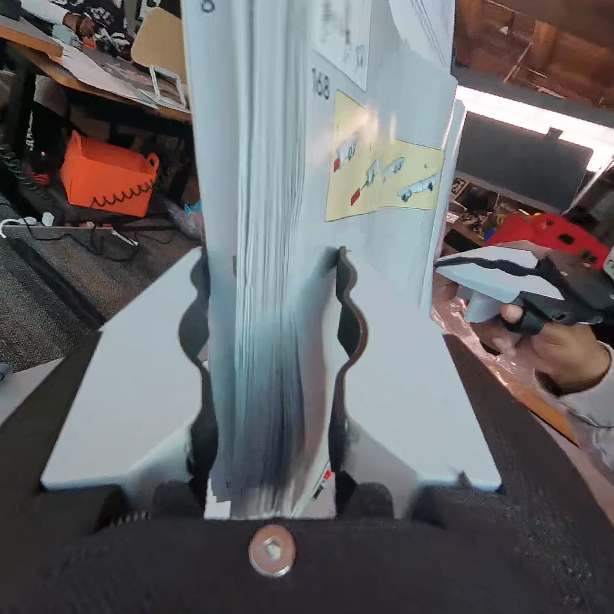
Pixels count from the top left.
<question>Can you tell if pixel column 475, row 276 is closer to the camera than pixel column 71, row 317?
A) No
B) Yes</question>
<answer>B) Yes</answer>
<question>How far would I have to move to get from pixel column 514, row 244 to the orange bin near column 109, row 182 in a straight line?
A) 190.6 cm
B) 39.8 cm
C) 18.2 cm
D) 87.1 cm</question>
<answer>A) 190.6 cm</answer>
<question>Measure pixel column 255, row 222 to pixel column 35, row 34, straight line.
A) 111.5 cm
B) 157.6 cm
C) 78.9 cm
D) 222.8 cm</question>
<answer>B) 157.6 cm</answer>
<question>Given 200 cm, is pixel column 35, row 34 nearer the camera than that?
A) Yes
B) No</question>
<answer>A) Yes</answer>
<question>Looking at this photo, what's the depth of the orange bin near column 109, row 182?
A) 326.5 cm
B) 177.6 cm</question>
<answer>B) 177.6 cm</answer>
<question>the depth at pixel column 514, row 244?
A) 82.1 cm
B) 17.6 cm
C) 38.1 cm
D) 177.2 cm</question>
<answer>C) 38.1 cm</answer>
